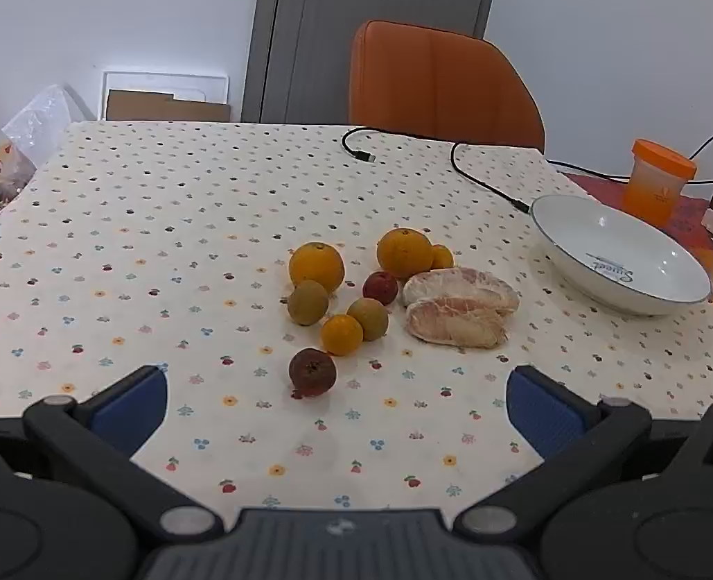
Please tell me the depth of the red plum at (380, 284) as seen from the camera. Report lengths in m. Use a full sentence.

The depth at the red plum at (380, 284) is 0.369 m.

does the orange chair at (442, 85) sit further than 0.4 m away from the lens
Write 1 for yes and 0 for no.

1

What is the Euclidean distance between the red plum at (380, 284) and the dark red fruit at (311, 373) (m)? Use a full sentence.

The segment joining the red plum at (380, 284) and the dark red fruit at (311, 373) has a length of 0.112 m.

between the dark red fruit at (311, 373) and the empty white bowl at (619, 263) which is further from camera
Use a full sentence.

Comparing how far the dark red fruit at (311, 373) and the empty white bowl at (619, 263) are from the camera, the farther is the empty white bowl.

Can you tell how far point (574, 118) is from the camera (m)? Use a full sentence.

Point (574, 118) appears at a camera distance of 1.424 m.

